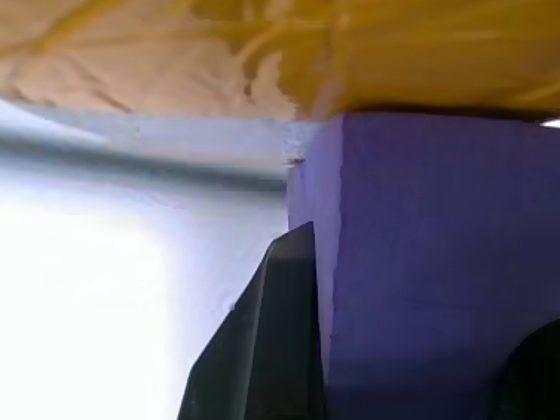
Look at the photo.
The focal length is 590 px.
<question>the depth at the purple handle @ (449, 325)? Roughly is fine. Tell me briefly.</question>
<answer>About 61 mm from the camera.</answer>
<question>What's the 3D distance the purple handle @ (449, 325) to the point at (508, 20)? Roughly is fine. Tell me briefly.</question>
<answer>It comes to 33 mm.</answer>
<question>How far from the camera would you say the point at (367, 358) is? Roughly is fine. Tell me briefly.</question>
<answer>Depth: 63 mm.</answer>
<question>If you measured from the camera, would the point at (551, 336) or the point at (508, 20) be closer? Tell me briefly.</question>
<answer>The point at (508, 20), it seems.</answer>
